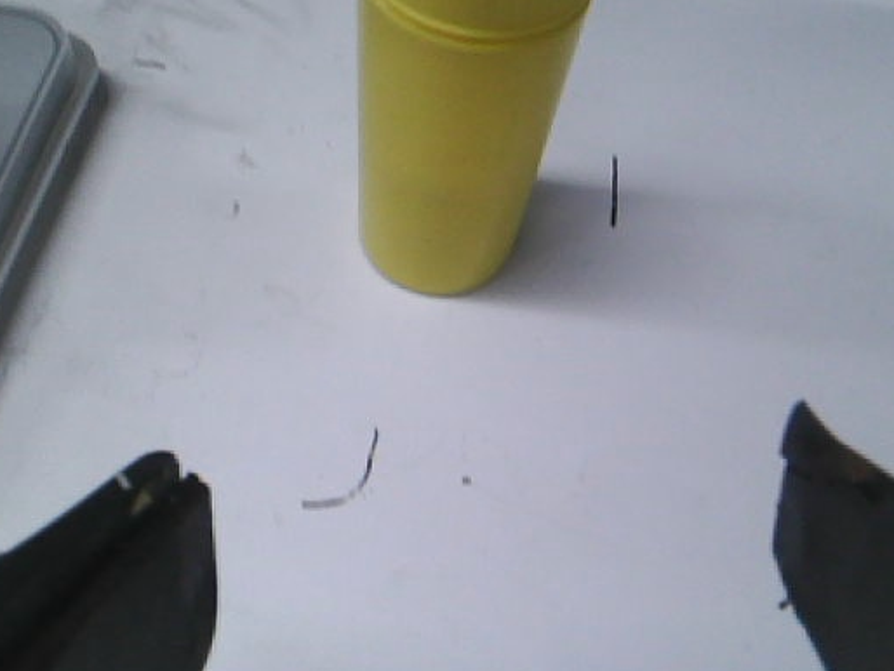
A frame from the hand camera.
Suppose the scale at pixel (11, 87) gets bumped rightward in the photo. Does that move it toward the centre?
yes

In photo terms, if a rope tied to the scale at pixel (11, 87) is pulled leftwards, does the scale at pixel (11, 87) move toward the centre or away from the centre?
away from the centre

